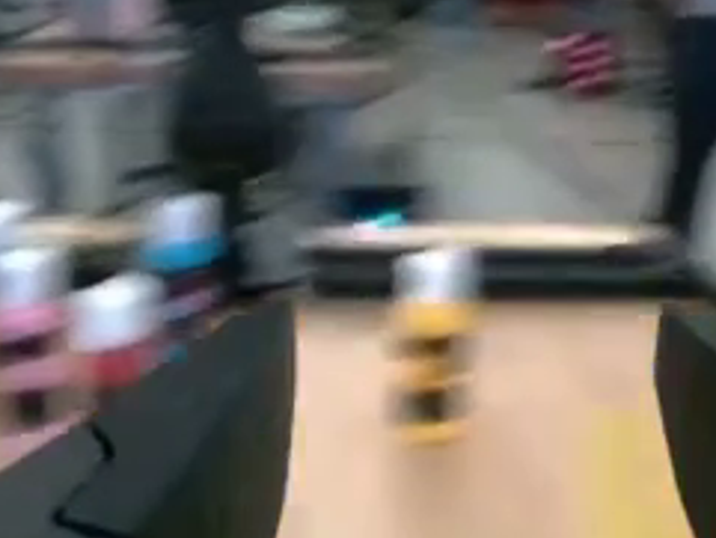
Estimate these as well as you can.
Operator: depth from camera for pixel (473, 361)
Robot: 62.0 centimetres
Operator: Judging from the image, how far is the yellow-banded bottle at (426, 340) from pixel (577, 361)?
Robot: 16.8 centimetres
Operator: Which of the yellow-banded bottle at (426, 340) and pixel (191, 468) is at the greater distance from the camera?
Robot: The yellow-banded bottle at (426, 340)
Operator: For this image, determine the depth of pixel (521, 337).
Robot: 65.9 centimetres
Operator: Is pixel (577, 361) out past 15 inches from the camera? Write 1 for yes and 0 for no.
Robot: 1
